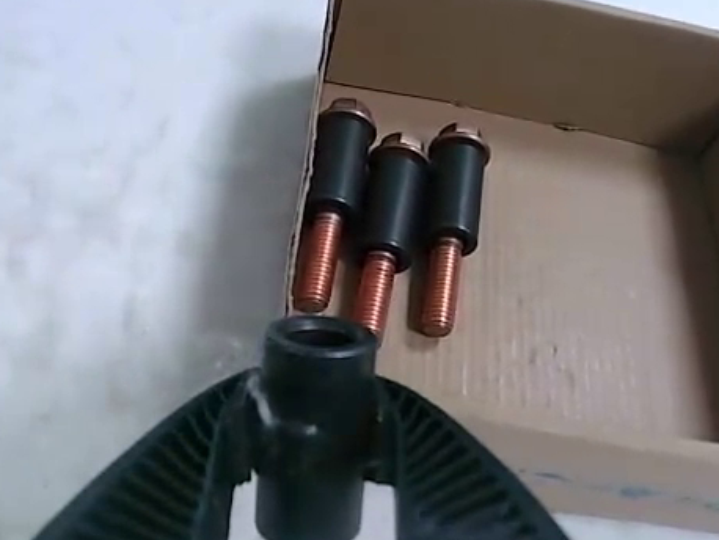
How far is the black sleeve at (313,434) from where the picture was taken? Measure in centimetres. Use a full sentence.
Relative to the camera, the black sleeve at (313,434) sits at a depth of 12 centimetres.
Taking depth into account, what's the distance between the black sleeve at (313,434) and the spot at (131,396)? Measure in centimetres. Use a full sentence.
The 3D distance between the black sleeve at (313,434) and the spot at (131,396) comes to 8 centimetres.
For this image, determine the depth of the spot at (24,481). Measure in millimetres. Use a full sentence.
Relative to the camera, the spot at (24,481) sits at a depth of 165 millimetres.
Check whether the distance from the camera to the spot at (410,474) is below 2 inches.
No.
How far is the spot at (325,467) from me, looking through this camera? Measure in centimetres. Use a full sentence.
From the lens, the spot at (325,467) is about 12 centimetres away.
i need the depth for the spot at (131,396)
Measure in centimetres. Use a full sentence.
The camera sees the spot at (131,396) at a depth of 18 centimetres.
